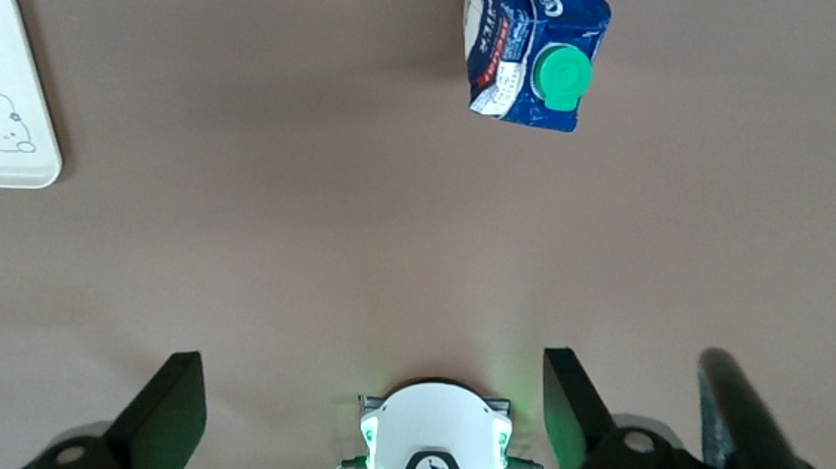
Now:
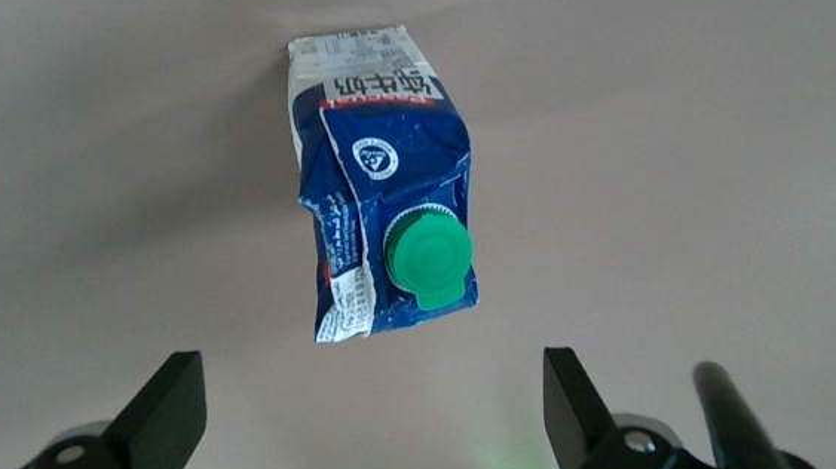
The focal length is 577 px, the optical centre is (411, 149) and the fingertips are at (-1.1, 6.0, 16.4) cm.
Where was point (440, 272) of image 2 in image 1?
[565, 87]
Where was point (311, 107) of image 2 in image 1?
out of view
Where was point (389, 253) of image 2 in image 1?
[539, 64]
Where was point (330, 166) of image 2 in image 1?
out of view
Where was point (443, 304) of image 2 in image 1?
[559, 109]
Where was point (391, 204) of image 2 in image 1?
[552, 30]
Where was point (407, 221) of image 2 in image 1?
[556, 47]
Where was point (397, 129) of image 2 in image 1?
out of view
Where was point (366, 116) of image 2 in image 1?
out of view
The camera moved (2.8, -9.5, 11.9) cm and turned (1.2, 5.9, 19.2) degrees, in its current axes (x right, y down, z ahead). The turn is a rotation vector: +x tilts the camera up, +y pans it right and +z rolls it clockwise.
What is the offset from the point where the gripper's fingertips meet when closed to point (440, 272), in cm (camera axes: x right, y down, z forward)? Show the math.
Match in image 1: (565, 87)
Lens distortion: small
With the camera's turn undone = (565, 87) rotated by (-1.2, -5.9, -19.2) degrees = (478, 64)
Shift in y = 64 - 272 = -208 px
Pixels from centre = 64 - 149 = -85 px
Depth = (focal length * move down - pixels from centre * move ahead) / shift = (577 * (-9.5) - (-85) * 11.9) / (-208) = (-5481.5 - (-1011.5)) / (-208) = -4470 / (-208) = 21.5 cm
Right of the camera = (x - centre x) * depth / focal length = (440 - 411) * 21.5 / 577 = 1.1 cm
Down from the camera = (y - centre y) * depth / focal length = (272 - 149) * 21.5 / 577 = 4.6 cm
Offset = (right, down, depth) - fingertips = (1.1, 4.6, 21.5) - (-1.1, 6.0, 16.4) = (2.2, -1.4, 5.1) cm
Between the fingers? no
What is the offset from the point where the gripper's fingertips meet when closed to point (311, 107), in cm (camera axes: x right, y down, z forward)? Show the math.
Match in image 1: out of view, so can't triangulate
Estimated depth: about 24.4 cm
Right of the camera = (x - centre x) * depth / focal length = (311 - 411) * 24.4 / 577 = -4.2 cm
Down from the camera = (y - centre y) * depth / focal length = (107 - 149) * 24.4 / 577 = -1.8 cm
Offset = (right, down, depth) - fingertips = (-4.2, -1.8, 24.4) - (-1.1, 6.0, 16.4) = (-3.1, -7.8, 8.0) cm
Between the fingers? no
